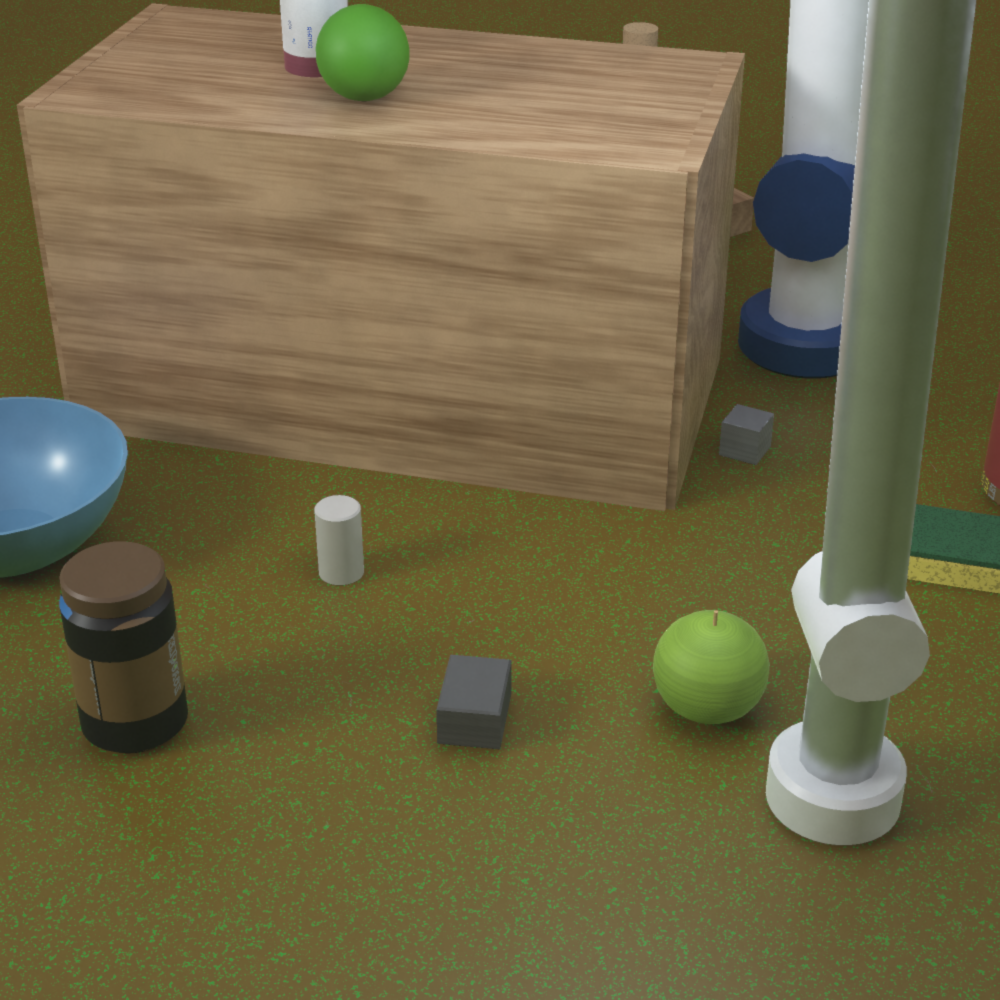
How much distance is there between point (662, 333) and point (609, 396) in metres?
0.07

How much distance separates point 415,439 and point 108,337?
0.817 ft

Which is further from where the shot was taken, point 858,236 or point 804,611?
point 804,611

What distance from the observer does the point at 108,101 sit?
1235 mm

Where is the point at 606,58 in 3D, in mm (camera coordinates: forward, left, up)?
(1312, -81, 336)

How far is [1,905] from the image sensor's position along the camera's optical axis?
0.95m

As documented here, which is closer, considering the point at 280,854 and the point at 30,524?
the point at 280,854

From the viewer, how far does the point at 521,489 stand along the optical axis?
1.30m

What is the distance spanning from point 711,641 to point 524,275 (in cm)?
30.8

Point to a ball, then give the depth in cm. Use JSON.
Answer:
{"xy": [362, 52], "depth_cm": 119.0}

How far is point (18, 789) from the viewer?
1.03 meters

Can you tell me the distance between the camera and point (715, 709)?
1.04 meters

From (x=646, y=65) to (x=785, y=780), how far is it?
58.2cm

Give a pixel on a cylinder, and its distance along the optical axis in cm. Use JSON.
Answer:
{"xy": [339, 540], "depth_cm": 117.5}

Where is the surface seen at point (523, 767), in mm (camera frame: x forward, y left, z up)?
(1045, -14, -162)

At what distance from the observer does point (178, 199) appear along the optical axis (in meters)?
1.23

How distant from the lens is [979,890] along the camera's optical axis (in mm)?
961

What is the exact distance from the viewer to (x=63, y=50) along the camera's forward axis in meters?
2.11

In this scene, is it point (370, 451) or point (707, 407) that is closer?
point (370, 451)
